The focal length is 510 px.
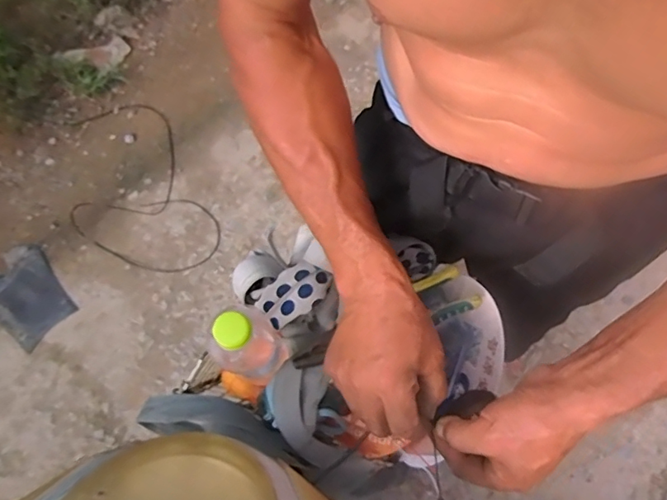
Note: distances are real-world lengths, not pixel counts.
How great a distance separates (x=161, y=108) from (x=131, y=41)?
279mm

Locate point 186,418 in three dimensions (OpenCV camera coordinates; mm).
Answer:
(-161, 185, 562)

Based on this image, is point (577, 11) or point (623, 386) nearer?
point (577, 11)

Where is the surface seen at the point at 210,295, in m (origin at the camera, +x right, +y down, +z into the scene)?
(-0.343, 0.129, 1.439)

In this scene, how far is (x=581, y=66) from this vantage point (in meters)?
0.27

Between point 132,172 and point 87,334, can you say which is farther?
point 132,172

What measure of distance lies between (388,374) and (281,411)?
0.615 ft

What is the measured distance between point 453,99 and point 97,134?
63.35 inches

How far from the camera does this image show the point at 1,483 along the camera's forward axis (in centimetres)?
130.0

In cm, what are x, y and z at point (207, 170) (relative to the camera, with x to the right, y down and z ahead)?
(-39.8, -25.3, 162.6)

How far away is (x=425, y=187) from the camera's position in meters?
0.45

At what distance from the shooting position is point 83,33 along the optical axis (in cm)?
176.7

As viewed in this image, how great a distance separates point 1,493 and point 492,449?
4.547ft

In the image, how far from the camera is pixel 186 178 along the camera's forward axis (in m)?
1.61

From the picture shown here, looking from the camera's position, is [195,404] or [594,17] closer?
[594,17]

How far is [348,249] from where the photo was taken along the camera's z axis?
0.41 metres

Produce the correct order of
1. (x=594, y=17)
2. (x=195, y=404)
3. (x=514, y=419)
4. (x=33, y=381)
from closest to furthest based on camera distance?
(x=594, y=17) → (x=514, y=419) → (x=195, y=404) → (x=33, y=381)

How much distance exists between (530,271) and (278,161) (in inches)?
9.90

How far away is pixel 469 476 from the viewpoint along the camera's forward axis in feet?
1.33

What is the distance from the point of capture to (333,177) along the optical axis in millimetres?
406

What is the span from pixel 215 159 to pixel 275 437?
4.082 feet

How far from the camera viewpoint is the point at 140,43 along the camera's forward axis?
1799mm

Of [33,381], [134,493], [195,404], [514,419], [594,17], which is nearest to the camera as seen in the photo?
[594,17]
